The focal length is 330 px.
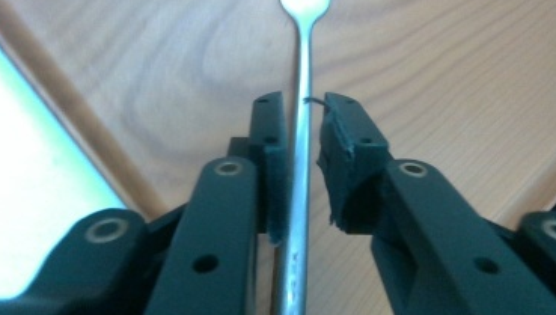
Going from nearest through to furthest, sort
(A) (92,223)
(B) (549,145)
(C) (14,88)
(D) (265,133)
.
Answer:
(A) (92,223) < (D) (265,133) < (C) (14,88) < (B) (549,145)

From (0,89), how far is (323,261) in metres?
0.130

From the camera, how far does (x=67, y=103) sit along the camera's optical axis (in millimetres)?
106

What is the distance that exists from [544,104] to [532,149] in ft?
0.086

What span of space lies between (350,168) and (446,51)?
0.355 feet

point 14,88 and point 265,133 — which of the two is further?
point 14,88

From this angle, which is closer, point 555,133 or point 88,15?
point 88,15

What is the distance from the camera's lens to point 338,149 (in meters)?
0.088

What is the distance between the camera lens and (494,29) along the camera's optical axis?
0.162 metres

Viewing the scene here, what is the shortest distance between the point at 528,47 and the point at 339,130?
14.8cm

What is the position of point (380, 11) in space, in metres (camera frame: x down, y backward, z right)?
(-0.065, -0.143, 0.045)

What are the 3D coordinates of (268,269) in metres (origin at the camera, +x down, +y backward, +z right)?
(0.041, -0.119, -0.003)

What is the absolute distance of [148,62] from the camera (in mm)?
115

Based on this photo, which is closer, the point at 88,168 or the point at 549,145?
the point at 88,168

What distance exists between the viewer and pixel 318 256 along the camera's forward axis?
0.132 metres

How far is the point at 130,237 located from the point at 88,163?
0.067m

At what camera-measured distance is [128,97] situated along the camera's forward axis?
0.113 metres

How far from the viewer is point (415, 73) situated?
147mm

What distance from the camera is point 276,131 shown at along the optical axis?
0.290 feet

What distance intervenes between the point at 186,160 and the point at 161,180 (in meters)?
0.011

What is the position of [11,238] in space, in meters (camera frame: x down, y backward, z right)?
(0.027, -0.106, -0.087)

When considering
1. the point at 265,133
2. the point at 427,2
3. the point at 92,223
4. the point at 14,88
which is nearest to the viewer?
the point at 92,223

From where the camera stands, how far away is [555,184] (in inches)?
6.59
